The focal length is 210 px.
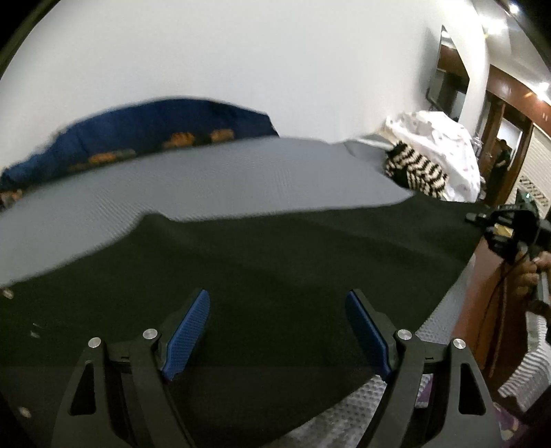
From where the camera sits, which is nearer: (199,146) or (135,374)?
(135,374)

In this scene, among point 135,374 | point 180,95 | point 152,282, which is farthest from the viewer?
point 180,95

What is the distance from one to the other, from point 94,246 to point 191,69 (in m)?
0.476

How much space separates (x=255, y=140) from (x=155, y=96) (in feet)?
0.978

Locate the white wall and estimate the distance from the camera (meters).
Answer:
(240, 51), 0.415 meters

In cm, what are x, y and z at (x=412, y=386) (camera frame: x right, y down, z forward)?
(4.2, 4.8, 4.2)

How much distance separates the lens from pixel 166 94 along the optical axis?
405mm

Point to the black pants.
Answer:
[262,276]

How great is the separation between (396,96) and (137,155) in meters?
1.124

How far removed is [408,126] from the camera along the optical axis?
89.0 centimetres

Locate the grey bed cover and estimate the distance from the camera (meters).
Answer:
(206,176), 0.346 meters

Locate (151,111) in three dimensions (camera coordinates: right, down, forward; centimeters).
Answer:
(-26.4, -25.8, 34.5)

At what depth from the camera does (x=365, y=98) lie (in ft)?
2.331

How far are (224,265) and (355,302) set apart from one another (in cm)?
13.0

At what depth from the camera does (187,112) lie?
390mm

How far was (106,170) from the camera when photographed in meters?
0.321

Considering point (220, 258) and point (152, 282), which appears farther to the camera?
point (220, 258)

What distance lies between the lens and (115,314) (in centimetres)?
12.7

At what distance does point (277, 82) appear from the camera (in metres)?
0.525

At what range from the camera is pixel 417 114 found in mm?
830
